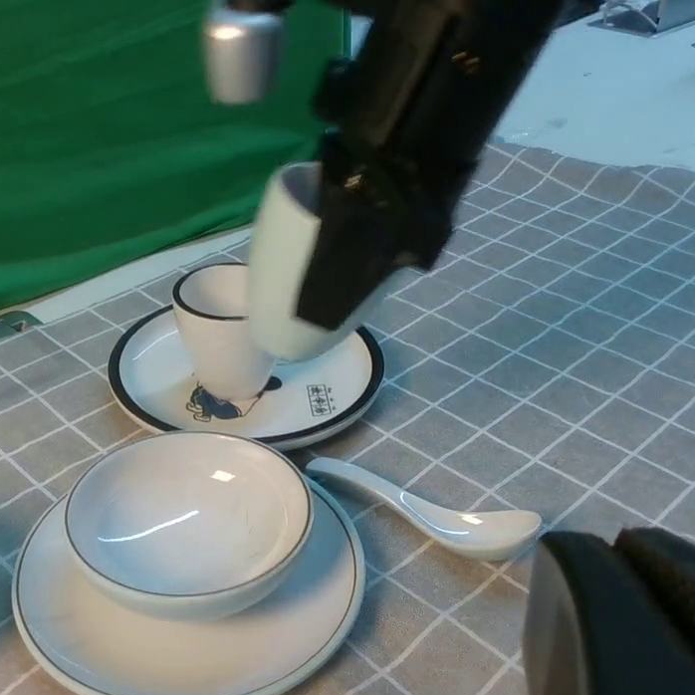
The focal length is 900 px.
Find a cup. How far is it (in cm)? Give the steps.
Location: (233, 364)
Opposite edges: (204, 267), (242, 399)
Apparent size = sqrt((242 - 204)**2 + (399 - 267)**2) = 137 px
Real size ~ 9.2 cm
Depth = focal length * real size / apparent size = 900 * 9.2 / 137 = 60.4 cm
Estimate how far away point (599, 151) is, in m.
0.998
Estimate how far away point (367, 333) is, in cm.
65.3
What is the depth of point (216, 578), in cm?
45.4
